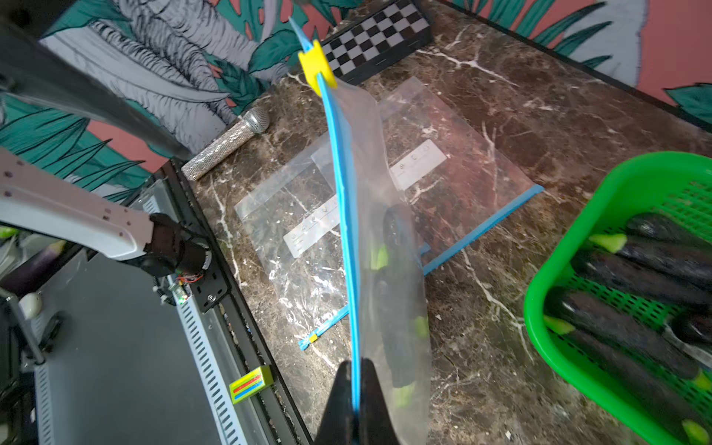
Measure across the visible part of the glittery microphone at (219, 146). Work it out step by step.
True size: about 23.6 cm
Edges: (183, 173), (267, 113)
Size in pixels = sqrt((267 - 183)^2 + (173 - 113)^2) = 103 px
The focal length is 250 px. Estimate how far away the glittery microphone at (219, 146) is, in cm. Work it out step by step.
Distance from the camera = focal length * true size / size in pixels = 250 * 23.6 / 103 = 57.3 cm
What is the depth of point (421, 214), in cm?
42.9
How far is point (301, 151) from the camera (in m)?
0.540
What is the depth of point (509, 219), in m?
0.389
